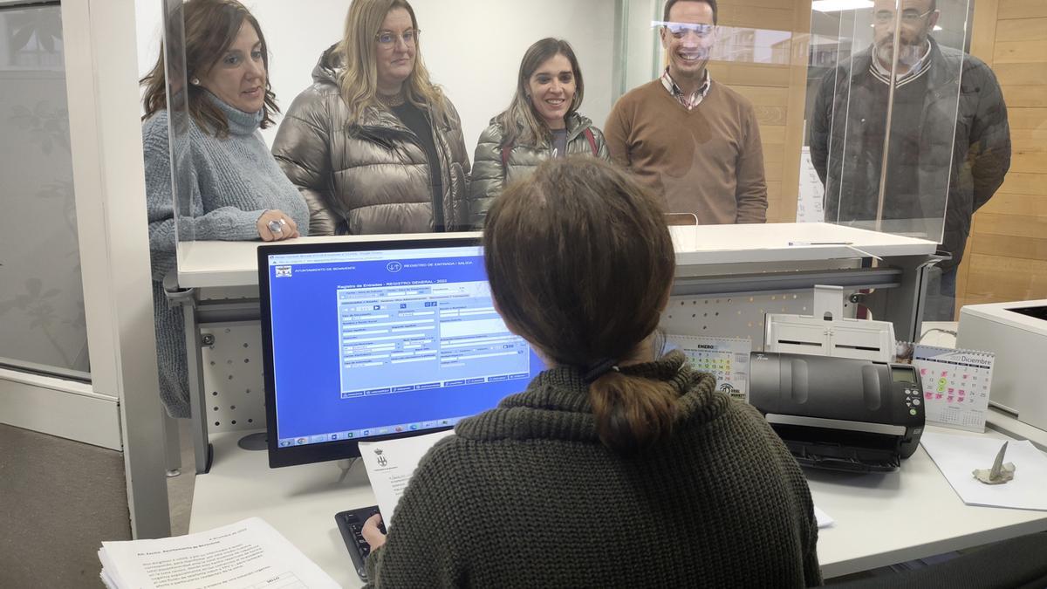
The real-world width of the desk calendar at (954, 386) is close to 0.5 ft.
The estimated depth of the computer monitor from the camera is 5.0 ft.
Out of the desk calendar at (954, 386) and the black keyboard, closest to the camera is the black keyboard.
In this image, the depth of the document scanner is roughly 5.4 ft.
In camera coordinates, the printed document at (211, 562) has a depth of 4.3 ft.
